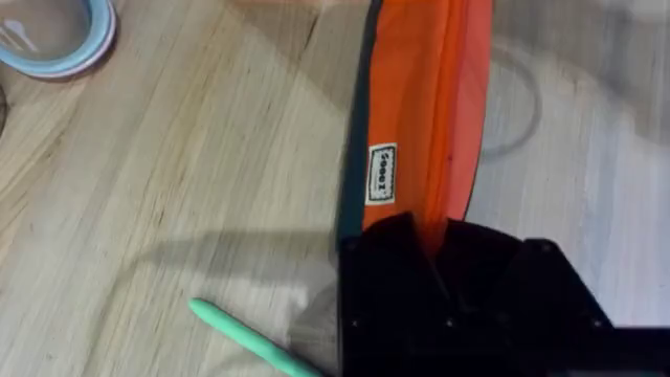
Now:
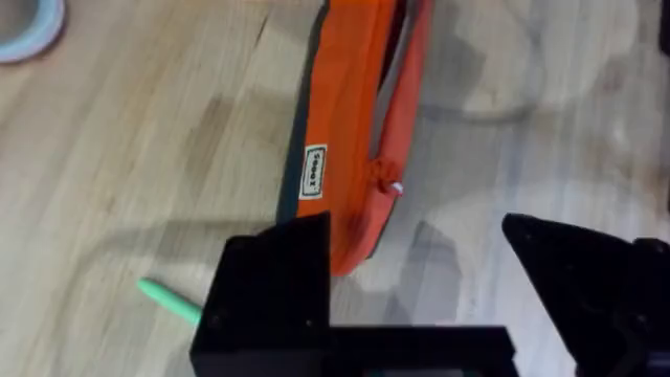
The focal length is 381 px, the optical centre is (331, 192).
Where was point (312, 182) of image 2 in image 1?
[381, 186]
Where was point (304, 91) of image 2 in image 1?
[359, 90]
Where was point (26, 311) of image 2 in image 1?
[77, 334]
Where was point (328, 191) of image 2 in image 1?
[400, 194]
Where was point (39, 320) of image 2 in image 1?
[89, 344]
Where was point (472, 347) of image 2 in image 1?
on the gripper
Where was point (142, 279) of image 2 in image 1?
[194, 298]
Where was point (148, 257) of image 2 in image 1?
[199, 273]
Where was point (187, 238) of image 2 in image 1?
[240, 253]
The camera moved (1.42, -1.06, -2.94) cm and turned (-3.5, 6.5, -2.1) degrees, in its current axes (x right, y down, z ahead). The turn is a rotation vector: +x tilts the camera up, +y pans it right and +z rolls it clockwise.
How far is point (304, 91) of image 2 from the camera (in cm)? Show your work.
Same point in image 1: (359, 90)
Lens distortion: small
Without the rotation = (359, 90) rotated by (3.5, -6.5, 2.1) degrees = (320, 65)
Shift in y = 65 - 91 = -26 px
Pixels from centre = 65 - 192 = -127 px
Depth = (focal length * move down - pixels from centre * move ahead) / shift = (381 * (-1.06) - (-127) * (-2.94)) / (-26) = (-403.86 - 373.38) / (-26) = -777.24 / (-26) = 29.9 cm
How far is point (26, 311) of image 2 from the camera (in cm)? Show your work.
Same point in image 1: (77, 334)
Lens distortion: small
Without the rotation = (77, 334) rotated by (3.5, -6.5, 2.1) degrees = (10, 309)
Shift in x = 10 - 26 = -16 px
Pixels from centre = 10 - 331 = -321 px
Depth = (focal length * move right - pixels from centre * move ahead) / shift = (381 * 1.42 - (-321) * (-2.94)) / (-16) = (541.02 - 943.74) / (-16) = -402.72 / (-16) = 25.2 cm
